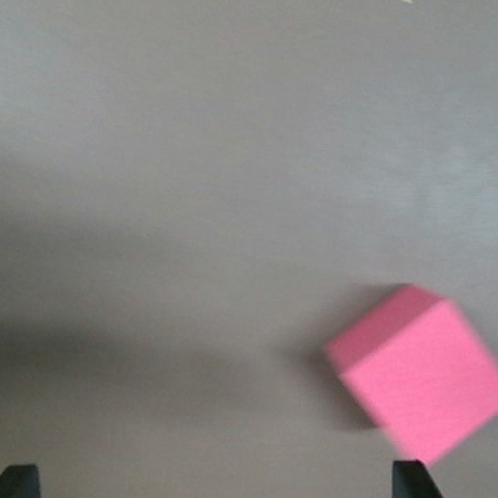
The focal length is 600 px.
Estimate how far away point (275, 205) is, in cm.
32.7
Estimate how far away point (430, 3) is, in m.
0.32
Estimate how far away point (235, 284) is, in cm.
33.0
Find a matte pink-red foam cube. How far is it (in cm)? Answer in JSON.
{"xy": [413, 361], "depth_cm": 27.6}
